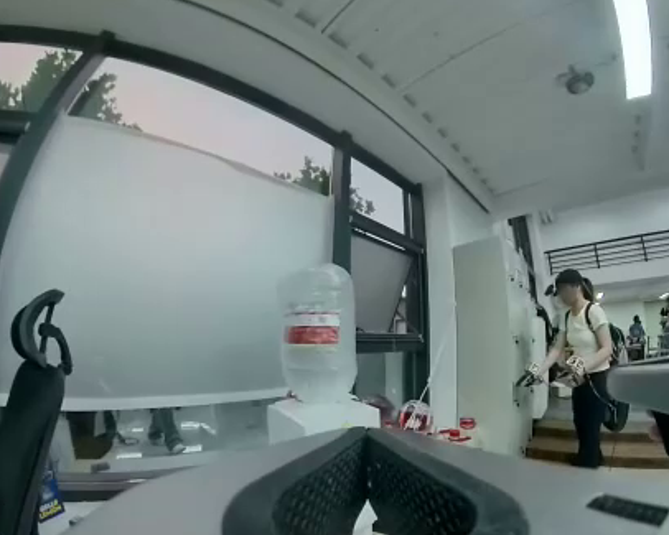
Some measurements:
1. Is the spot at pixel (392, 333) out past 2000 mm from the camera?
No
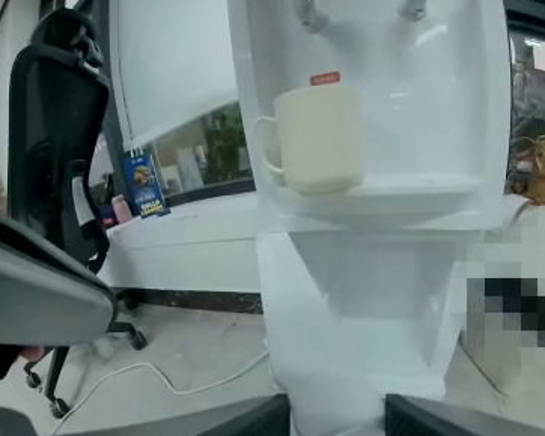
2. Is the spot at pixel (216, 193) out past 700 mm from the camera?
Yes
